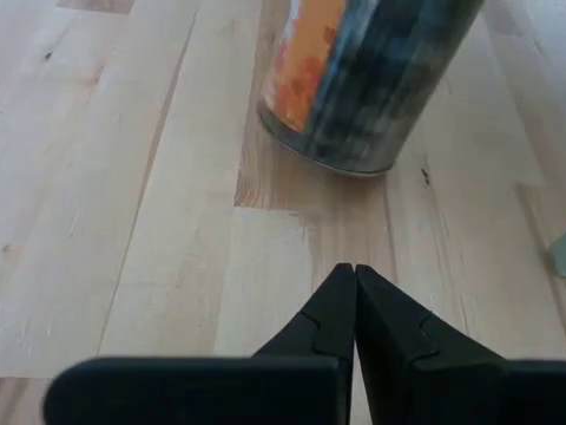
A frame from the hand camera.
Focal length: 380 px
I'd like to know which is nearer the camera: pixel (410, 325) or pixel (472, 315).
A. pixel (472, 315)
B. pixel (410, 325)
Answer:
B.
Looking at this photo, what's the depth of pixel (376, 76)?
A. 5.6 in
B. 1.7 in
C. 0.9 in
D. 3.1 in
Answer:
A.
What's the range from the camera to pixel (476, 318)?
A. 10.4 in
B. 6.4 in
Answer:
B.
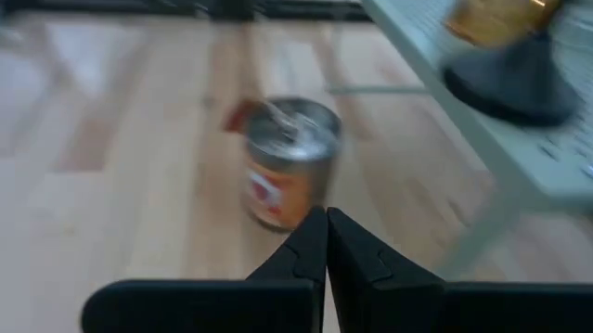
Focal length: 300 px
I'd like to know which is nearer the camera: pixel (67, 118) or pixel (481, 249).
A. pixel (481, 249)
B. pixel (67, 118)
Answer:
A.
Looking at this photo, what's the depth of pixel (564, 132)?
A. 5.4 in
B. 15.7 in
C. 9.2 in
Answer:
A.
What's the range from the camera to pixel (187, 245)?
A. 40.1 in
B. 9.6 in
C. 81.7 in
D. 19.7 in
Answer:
B.
